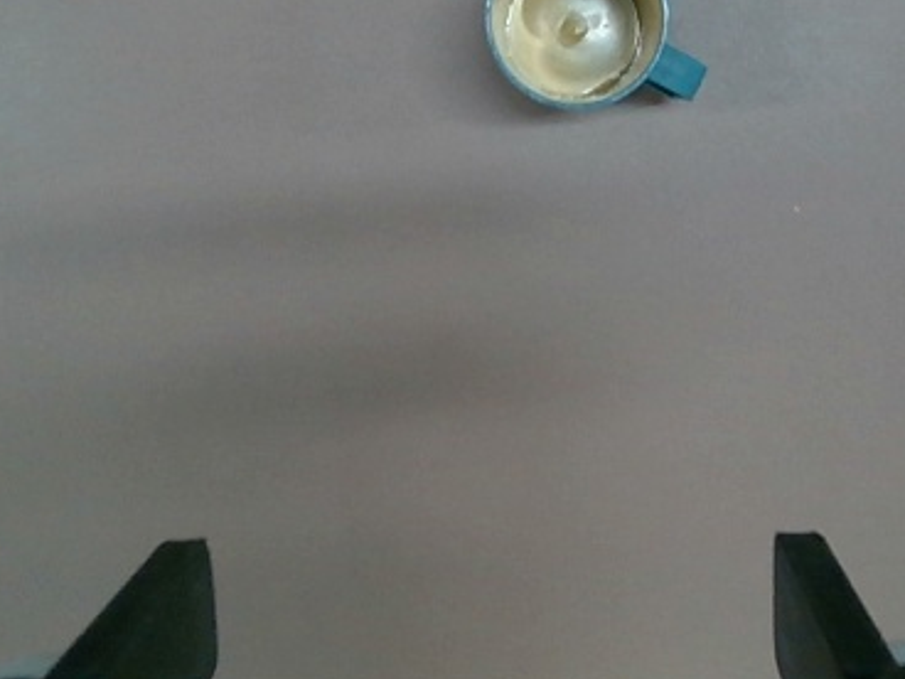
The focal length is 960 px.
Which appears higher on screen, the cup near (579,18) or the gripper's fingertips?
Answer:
In the camera image, the cup near (579,18) appears higher than the gripper's fingertips.
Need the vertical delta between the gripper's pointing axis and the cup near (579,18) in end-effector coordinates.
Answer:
A correction of 0.119 m up.
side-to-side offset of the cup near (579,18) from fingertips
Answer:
0.026 m right or so.
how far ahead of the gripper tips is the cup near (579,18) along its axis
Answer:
Approximately 0.370 m.
